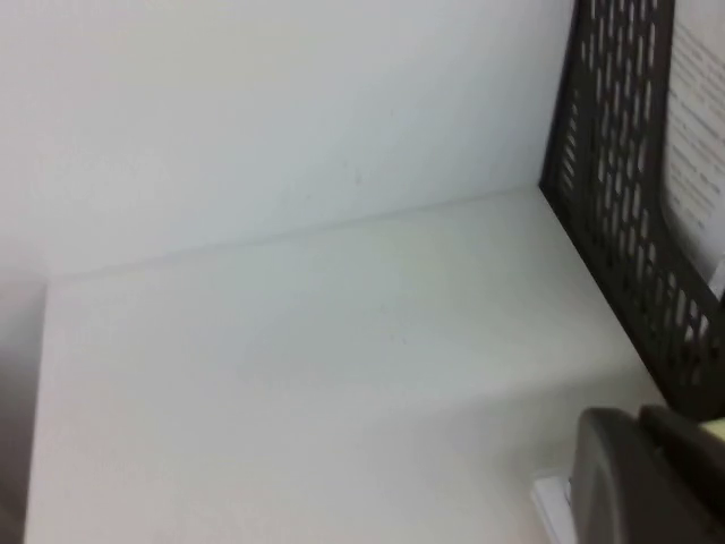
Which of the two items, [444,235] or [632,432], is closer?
[632,432]

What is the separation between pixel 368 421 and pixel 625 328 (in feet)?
0.719

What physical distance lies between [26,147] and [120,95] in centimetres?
8.2

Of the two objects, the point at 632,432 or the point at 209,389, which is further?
the point at 209,389

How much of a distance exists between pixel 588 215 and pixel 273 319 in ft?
0.915

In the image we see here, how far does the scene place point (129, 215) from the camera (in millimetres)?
577

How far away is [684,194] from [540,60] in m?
0.173

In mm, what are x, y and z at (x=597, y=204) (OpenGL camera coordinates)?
(196, 63, -563)

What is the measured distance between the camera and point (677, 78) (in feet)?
1.443

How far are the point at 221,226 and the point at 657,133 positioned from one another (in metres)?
0.356

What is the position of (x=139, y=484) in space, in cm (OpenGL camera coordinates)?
(-14.9, -13.9, -47.0)

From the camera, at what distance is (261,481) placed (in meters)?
0.469

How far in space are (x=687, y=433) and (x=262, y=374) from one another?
45.0 centimetres

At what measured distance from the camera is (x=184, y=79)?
0.499 metres

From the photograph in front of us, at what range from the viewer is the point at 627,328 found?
1.788 ft

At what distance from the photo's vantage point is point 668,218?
481 mm

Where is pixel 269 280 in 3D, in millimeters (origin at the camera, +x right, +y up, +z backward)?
(-78, 1, -593)

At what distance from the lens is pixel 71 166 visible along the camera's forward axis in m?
0.529

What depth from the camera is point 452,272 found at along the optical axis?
0.592 meters

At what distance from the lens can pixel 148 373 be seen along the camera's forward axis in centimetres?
53.1
